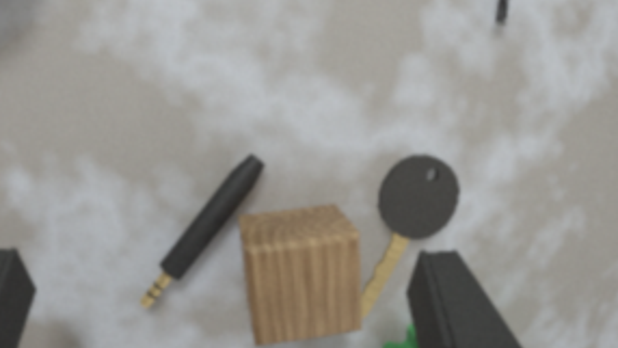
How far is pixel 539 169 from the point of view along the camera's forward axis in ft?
0.553

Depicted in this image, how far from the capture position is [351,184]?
15.6cm

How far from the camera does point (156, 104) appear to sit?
5.48 inches

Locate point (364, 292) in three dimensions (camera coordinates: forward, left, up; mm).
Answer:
(162, -18, -38)

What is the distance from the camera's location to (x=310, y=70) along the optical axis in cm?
14.6

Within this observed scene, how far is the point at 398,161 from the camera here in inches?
6.18

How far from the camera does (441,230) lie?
0.165 m

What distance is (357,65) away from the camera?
0.148 metres

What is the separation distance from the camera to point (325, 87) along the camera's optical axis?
14.8 centimetres
